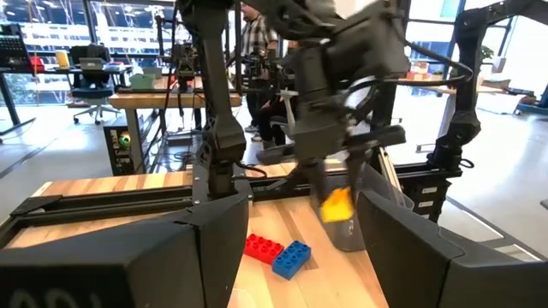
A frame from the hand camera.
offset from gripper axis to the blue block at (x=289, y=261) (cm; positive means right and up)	0.8, -23.7
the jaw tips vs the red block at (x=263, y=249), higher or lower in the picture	higher
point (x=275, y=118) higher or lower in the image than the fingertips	higher
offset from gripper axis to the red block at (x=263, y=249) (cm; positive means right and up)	-3.3, -23.4
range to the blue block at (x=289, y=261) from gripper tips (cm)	34.0
